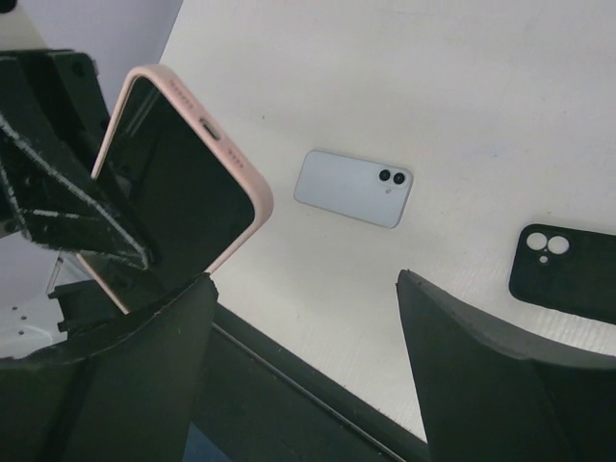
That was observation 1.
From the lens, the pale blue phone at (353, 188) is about 45.6 cm away.
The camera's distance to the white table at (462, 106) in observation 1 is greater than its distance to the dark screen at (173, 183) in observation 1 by 24.3 cm.
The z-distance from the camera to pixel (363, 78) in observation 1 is 47.8 cm.
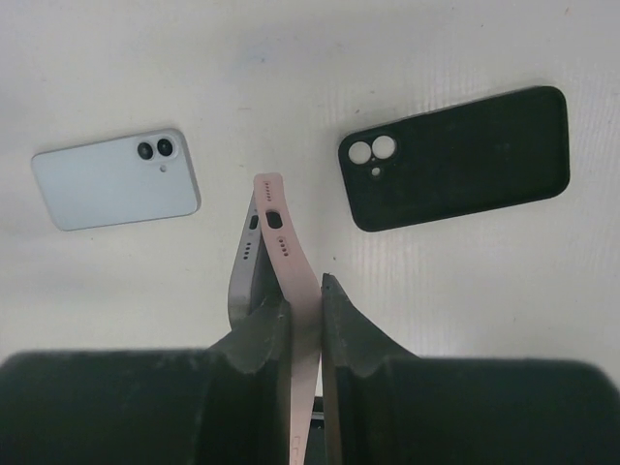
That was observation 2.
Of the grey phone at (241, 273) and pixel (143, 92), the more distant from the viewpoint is pixel (143, 92).
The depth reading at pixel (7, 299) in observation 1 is 70.7 cm.
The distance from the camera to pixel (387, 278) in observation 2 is 31.1 cm.
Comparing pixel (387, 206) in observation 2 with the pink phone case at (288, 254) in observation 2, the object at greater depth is pixel (387, 206) in observation 2.
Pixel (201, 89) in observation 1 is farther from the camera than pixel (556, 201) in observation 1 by 26.5 cm.
